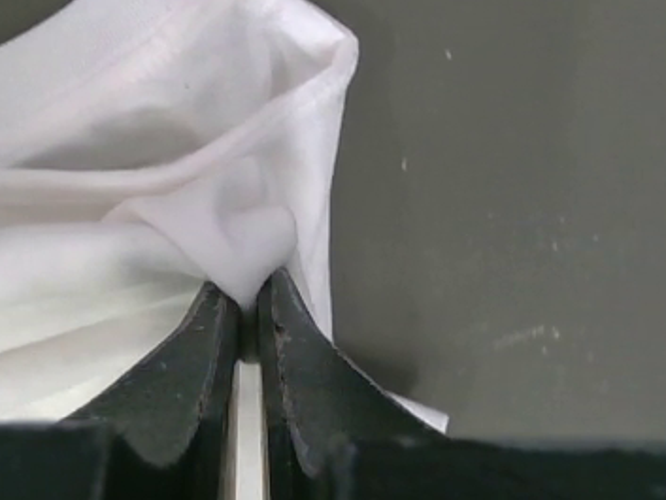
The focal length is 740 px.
Q: What's the depth to pixel (568, 178)?
a) 18 centimetres
b) 9 centimetres
A: a) 18 centimetres
Q: what depth is pixel (374, 299) at
a) 19 centimetres
b) 29 centimetres
A: a) 19 centimetres
Q: Along the viewing direction, how far away is pixel (127, 178)?
a) 8 centimetres
b) 16 centimetres
c) 32 centimetres
d) 62 centimetres
A: b) 16 centimetres
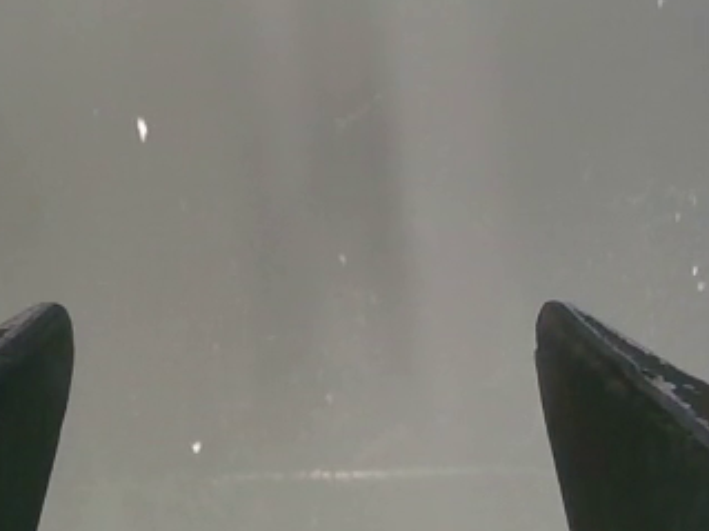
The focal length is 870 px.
Q: What's the depth to pixel (98, 207)?
a) 51 centimetres
b) 29 centimetres
A: b) 29 centimetres
Q: what depth is pixel (283, 143) at
a) 55 centimetres
b) 28 centimetres
c) 14 centimetres
d) 7 centimetres
A: b) 28 centimetres
Q: Along the viewing direction, how far away is pixel (265, 147)?
a) 14 centimetres
b) 28 centimetres
A: b) 28 centimetres
